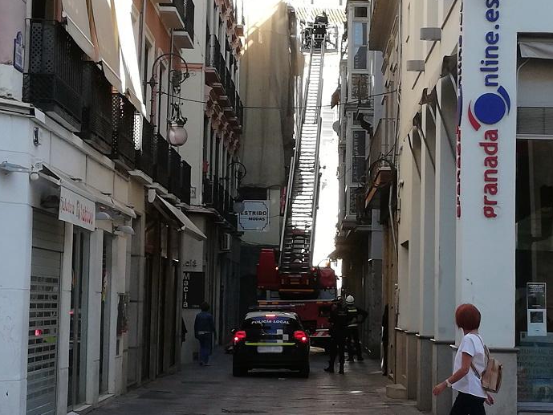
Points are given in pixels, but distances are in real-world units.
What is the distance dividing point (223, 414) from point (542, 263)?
583 cm

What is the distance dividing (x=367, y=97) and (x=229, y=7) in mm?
8125

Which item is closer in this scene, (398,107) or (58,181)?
(58,181)

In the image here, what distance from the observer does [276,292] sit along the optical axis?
132 feet

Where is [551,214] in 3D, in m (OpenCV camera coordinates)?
(3.49, 0.09, 13.71)

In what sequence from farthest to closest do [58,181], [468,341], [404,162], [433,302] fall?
[404,162], [433,302], [58,181], [468,341]

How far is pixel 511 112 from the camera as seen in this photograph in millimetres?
13076

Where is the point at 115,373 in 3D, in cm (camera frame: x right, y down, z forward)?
(-292, 300, 1953)

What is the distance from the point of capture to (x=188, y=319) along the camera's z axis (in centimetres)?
3413

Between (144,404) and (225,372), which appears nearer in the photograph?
(144,404)

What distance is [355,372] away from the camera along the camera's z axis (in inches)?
1144

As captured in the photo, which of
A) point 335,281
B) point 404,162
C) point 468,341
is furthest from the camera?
point 335,281

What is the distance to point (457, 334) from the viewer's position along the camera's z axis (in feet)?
43.5

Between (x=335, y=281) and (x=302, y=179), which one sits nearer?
(x=335, y=281)

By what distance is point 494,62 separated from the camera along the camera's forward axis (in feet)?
42.9

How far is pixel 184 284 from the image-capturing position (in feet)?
110

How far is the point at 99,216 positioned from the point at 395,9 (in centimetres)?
1406

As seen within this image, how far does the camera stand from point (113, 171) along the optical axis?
18.5 meters

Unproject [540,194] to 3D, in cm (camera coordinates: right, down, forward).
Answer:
(335, -16, 1369)

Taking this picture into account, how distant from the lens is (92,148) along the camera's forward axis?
16360 mm

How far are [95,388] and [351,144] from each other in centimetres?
2783

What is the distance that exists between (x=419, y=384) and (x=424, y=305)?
4.27 ft

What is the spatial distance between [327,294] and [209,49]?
10329 millimetres
